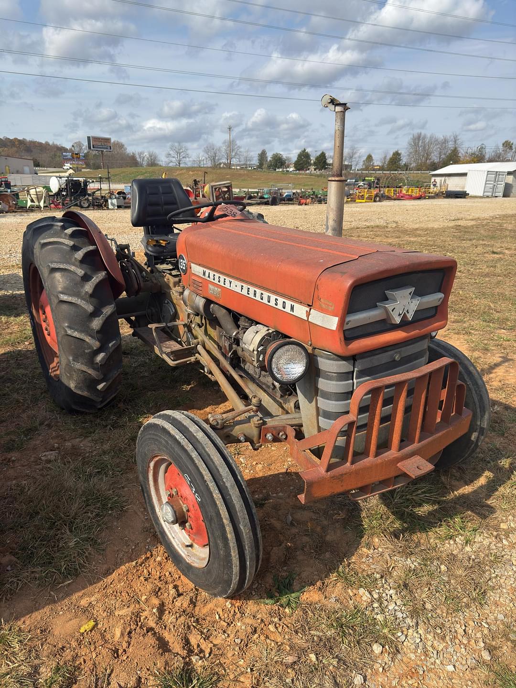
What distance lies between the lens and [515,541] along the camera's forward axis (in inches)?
96.2

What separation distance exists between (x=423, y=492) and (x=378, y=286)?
4.86 ft

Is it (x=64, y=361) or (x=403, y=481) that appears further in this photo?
(x=64, y=361)

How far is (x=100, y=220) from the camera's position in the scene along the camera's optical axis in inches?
689

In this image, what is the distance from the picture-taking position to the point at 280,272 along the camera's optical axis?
2129 mm

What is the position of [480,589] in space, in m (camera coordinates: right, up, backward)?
(1.05, -1.15, -2.16)

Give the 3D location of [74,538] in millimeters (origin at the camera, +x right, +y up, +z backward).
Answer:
(-937, -990, -2340)

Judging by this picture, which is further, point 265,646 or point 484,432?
point 484,432

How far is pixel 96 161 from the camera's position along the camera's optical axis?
7144 centimetres

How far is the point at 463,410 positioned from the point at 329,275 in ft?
3.48

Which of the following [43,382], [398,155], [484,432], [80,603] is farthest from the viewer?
[398,155]

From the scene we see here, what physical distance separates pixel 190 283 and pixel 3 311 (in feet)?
12.8

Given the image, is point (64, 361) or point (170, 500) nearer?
point (170, 500)

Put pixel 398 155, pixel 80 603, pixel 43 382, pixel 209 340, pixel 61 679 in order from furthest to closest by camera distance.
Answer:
pixel 398 155, pixel 43 382, pixel 209 340, pixel 80 603, pixel 61 679

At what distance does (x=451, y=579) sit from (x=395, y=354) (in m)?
1.13

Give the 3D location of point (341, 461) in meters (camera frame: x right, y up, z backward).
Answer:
(0.36, -0.50, -1.96)

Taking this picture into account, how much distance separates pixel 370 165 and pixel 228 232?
8497cm

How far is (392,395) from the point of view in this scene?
82.2 inches

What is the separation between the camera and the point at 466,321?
5.79 meters

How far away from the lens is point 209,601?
6.86 ft

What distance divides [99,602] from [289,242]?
6.42 ft

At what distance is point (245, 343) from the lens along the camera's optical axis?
2.37 m

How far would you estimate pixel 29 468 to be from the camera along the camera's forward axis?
2881mm
